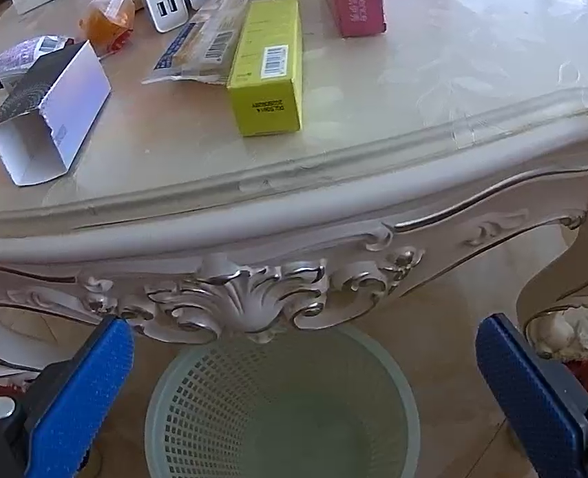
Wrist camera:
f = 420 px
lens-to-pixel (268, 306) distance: 0.301 m.
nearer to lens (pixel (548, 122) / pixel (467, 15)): Pixel (548, 122).
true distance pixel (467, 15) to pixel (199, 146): 0.191 m.
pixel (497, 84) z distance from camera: 0.186 m.
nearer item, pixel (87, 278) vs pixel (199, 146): Pixel (199, 146).
